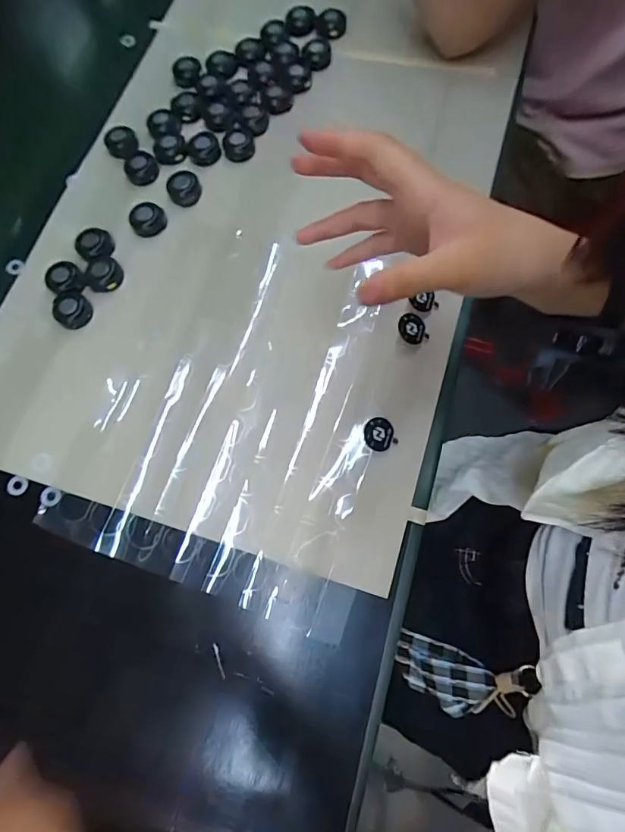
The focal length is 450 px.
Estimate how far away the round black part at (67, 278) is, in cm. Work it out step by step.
Opposite edges: (44, 278), (84, 278)
Real size ≈ 3.3 cm
Apparent size = 84 − 44 = 40 px
Distance = focal length × real size ÷ apparent size = 450 × 3.3 ÷ 40 = 37.1 cm
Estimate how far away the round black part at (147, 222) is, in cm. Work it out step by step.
Opposite edges: (128, 219), (167, 219)
Real size ≈ 3.4 cm
Apparent size = 167 − 128 = 39 px
Distance = focal length × real size ÷ apparent size = 450 × 3.4 ÷ 39 = 39.2 cm
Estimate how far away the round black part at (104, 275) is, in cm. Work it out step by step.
Opposite edges: (84, 275), (124, 275)
Real size ≈ 3.3 cm
Apparent size = 124 − 84 = 40 px
Distance = focal length × real size ÷ apparent size = 450 × 3.3 ÷ 40 = 37.1 cm
